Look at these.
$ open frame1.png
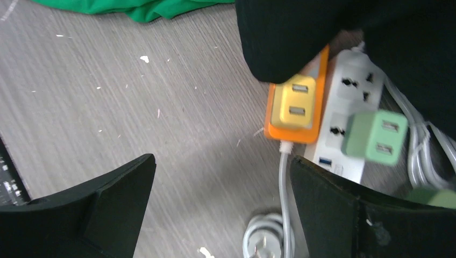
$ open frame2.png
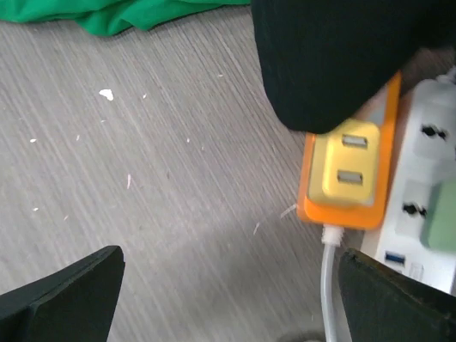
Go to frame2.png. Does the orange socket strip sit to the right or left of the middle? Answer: Right.
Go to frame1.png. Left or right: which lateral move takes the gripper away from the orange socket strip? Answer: Left.
